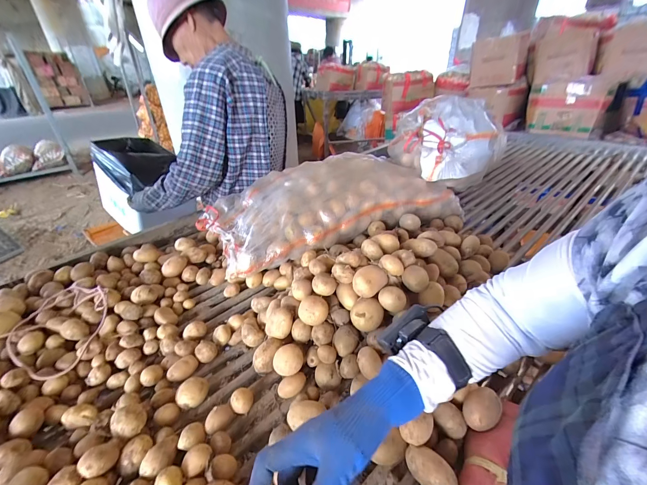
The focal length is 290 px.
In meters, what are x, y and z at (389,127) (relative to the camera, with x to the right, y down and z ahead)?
(0.554, -0.966, 2.468)

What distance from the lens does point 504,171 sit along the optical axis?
1.194 metres

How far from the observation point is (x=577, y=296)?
0.240m

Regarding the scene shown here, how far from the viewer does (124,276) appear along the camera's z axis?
71.7 centimetres

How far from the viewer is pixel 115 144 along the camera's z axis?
120.2cm

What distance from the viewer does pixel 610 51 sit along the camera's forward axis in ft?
5.560

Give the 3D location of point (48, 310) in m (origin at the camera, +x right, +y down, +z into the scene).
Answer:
(-0.544, 0.134, 0.581)

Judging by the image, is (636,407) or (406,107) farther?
(406,107)

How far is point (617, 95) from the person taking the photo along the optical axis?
63.18 inches

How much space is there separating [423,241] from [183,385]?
500 millimetres

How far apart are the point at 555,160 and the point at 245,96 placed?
50.56 inches

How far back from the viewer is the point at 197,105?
799 millimetres

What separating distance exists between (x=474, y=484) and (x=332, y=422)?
7.61 inches

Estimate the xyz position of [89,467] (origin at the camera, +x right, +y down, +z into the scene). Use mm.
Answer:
(-288, 277, 362)

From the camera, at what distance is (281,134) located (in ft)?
3.298

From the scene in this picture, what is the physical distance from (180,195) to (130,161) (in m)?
0.298

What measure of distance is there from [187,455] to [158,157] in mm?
991

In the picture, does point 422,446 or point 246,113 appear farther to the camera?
point 246,113

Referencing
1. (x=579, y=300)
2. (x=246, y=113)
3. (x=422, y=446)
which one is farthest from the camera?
(x=246, y=113)

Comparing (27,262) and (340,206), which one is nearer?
(340,206)

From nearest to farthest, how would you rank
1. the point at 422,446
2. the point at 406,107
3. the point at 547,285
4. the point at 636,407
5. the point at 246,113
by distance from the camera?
the point at 636,407, the point at 547,285, the point at 422,446, the point at 246,113, the point at 406,107

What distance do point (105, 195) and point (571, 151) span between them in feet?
6.640

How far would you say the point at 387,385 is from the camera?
0.298 m
